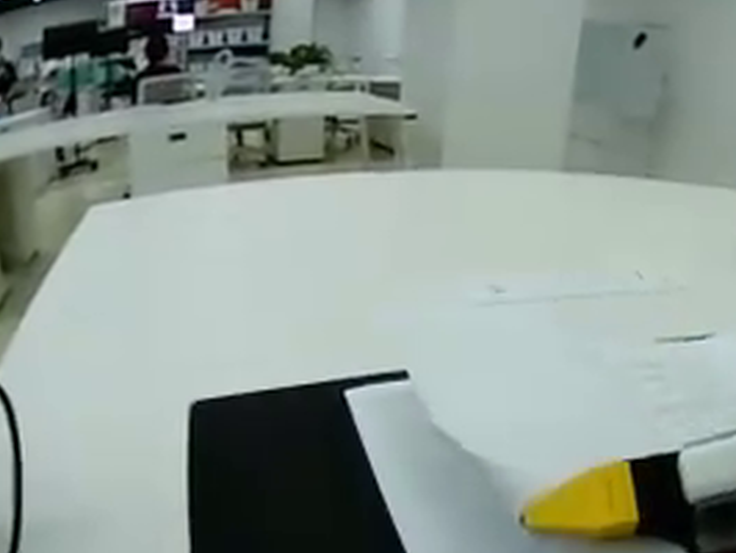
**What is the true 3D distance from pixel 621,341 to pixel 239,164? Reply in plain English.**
The actual distance between pixel 621,341 and pixel 239,164 is close to 483 cm.

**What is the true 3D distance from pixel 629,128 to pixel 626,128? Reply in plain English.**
The actual distance between pixel 629,128 and pixel 626,128 is close to 2 cm.

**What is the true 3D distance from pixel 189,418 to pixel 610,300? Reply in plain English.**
The actual distance between pixel 189,418 and pixel 610,300 is close to 43 cm.

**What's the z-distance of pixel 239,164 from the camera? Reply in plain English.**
Along the camera's viewing axis, pixel 239,164 is 499 cm out.

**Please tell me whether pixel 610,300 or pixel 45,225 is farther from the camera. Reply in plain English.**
Of pixel 610,300 and pixel 45,225, the one sitting further away is pixel 45,225.

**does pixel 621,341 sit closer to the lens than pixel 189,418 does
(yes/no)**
no

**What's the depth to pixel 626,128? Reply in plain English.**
Relative to the camera, pixel 626,128 sits at a depth of 336 cm.

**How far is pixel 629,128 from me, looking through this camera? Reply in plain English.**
Measured from the camera, pixel 629,128 is 335 cm away.

